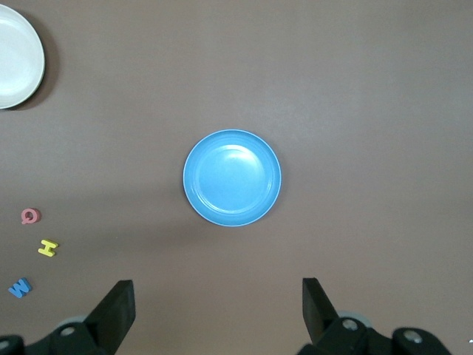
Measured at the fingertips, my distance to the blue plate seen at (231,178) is 437 mm.
